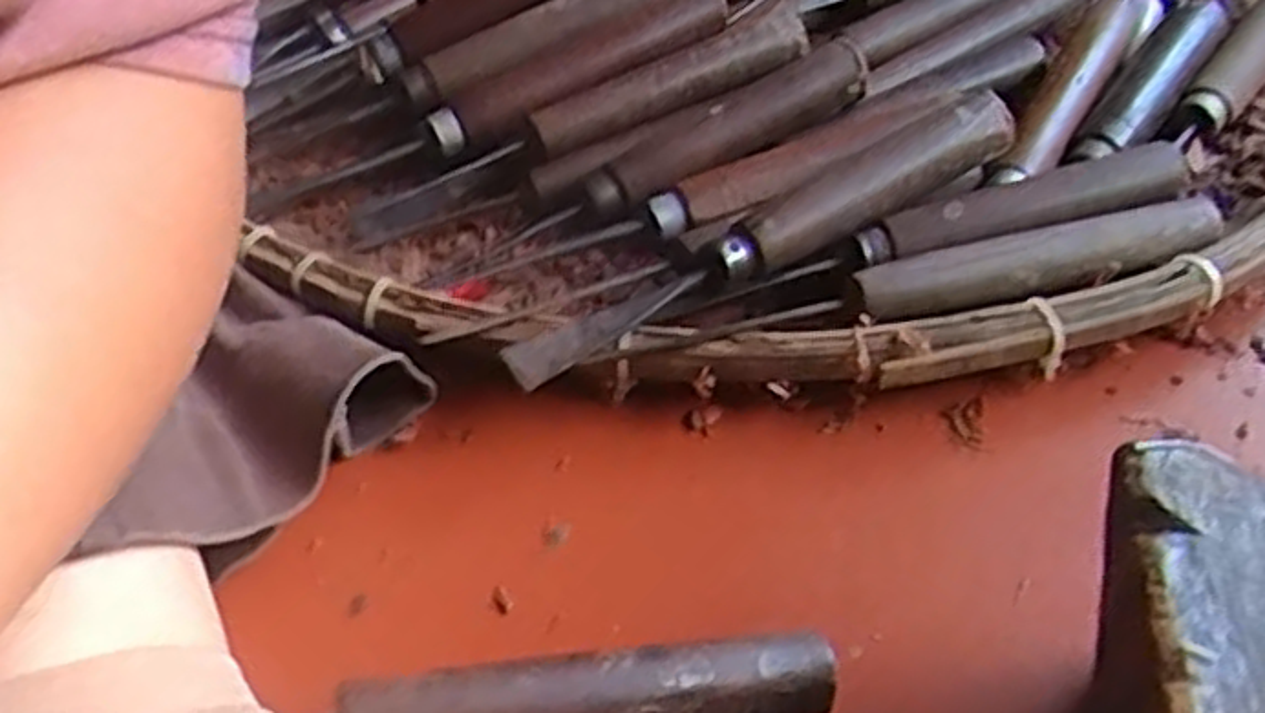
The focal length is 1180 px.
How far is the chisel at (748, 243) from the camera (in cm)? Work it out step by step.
Edge pixels: (511, 373), (1009, 109)
True size ~ 16.5 cm
Apparent size = sqrt((1009 - 511)**2 + (373 - 109)**2) = 564 px
Distance = focal length * true size / apparent size = 1180 * 16.5 / 564 = 34.5 cm
